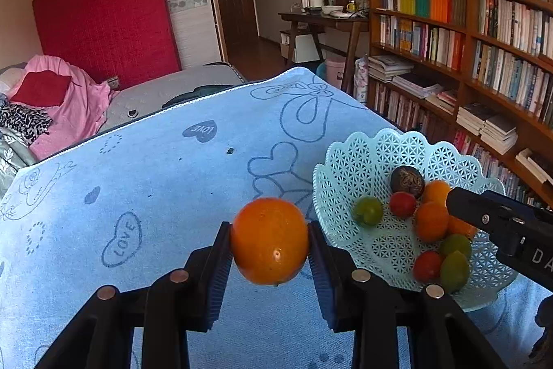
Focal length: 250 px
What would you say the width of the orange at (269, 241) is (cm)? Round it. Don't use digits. three centimetres
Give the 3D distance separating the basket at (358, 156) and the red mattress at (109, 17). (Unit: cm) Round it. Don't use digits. three hundred sixteen centimetres
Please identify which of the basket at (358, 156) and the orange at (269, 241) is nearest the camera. the orange
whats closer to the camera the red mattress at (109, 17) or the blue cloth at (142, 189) the blue cloth
